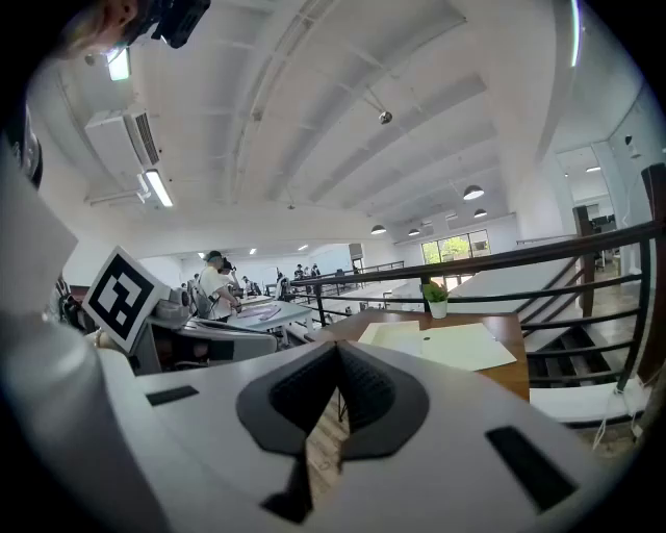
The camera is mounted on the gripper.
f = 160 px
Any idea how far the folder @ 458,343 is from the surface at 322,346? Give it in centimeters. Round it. 64 centimeters
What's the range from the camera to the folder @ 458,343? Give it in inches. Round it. 18 inches
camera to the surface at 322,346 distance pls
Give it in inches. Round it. 4 inches
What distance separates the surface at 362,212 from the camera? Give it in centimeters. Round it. 574 centimeters
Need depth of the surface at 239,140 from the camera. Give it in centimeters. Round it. 190 centimeters
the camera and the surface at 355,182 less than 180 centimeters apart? Nope
